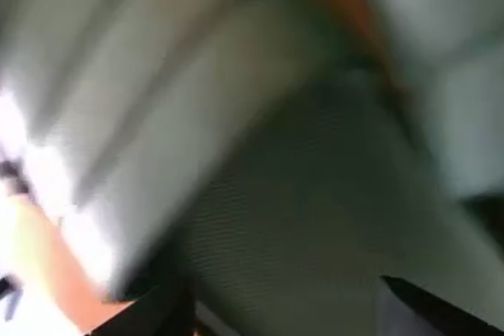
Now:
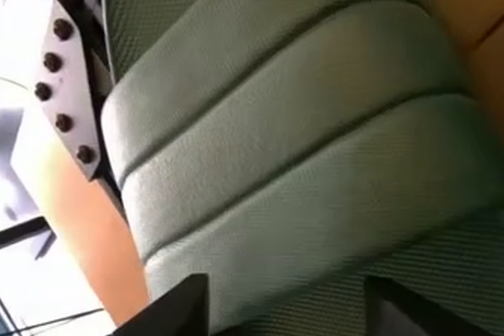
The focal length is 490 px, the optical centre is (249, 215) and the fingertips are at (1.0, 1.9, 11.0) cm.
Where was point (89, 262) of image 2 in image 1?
[59, 290]
